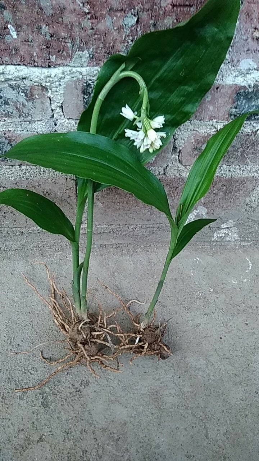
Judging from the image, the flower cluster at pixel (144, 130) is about 70 mm long.
